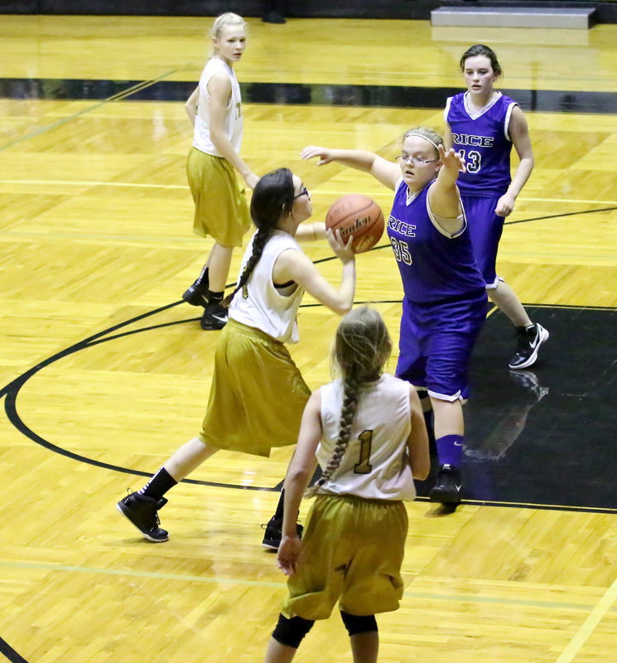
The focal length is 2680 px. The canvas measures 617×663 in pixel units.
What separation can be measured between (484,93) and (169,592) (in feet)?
14.6

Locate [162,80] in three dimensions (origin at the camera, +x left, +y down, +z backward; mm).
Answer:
(1594, -2740, -29312)

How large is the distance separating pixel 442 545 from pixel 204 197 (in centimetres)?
547

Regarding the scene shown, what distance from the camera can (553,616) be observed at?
902 cm

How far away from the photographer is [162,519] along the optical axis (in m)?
10.7

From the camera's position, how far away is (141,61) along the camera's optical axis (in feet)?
104

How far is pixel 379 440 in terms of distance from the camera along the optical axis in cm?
752

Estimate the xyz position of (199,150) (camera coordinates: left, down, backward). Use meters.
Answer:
(0.62, -1.03, -15.26)

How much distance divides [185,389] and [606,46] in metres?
19.2

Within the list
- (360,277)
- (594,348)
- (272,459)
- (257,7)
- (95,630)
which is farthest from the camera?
(257,7)

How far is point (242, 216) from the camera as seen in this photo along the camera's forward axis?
15320 mm

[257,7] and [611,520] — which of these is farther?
[257,7]

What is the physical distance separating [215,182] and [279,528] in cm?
537

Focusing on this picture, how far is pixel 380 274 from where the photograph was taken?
16.8m

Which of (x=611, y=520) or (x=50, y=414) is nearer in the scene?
(x=611, y=520)

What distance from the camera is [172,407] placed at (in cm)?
1298

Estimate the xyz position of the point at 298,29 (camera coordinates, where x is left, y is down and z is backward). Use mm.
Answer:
(133, -4030, -35781)

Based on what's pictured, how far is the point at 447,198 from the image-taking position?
10383 millimetres

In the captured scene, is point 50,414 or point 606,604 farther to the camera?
point 50,414

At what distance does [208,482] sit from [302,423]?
3869mm

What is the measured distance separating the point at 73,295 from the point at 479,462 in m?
5.21

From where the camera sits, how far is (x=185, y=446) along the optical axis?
395 inches

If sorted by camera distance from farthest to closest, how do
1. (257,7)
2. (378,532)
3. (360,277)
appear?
(257,7) → (360,277) → (378,532)
